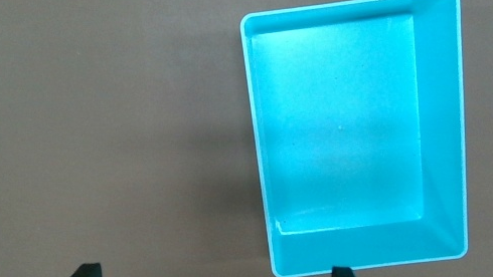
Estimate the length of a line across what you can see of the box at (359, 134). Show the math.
Physical size ~ 26.1 cm
Endpoints: (256, 147), (464, 121)
Apparent size = sqrt((464 - 256)**2 + (147 - 121)**2) = 210 px
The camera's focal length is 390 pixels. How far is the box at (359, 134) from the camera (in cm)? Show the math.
Distance = focal length * physical size / apparent size = 390 * 26.1 / 210 = 48.5 cm
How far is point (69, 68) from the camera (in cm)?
53.2
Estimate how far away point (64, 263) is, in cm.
58.4
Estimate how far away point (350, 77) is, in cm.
53.0
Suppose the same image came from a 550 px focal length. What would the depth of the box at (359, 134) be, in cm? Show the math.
Distance = focal length * physical size / apparent size = 550 * 26.1 / 210 = 68.4 cm
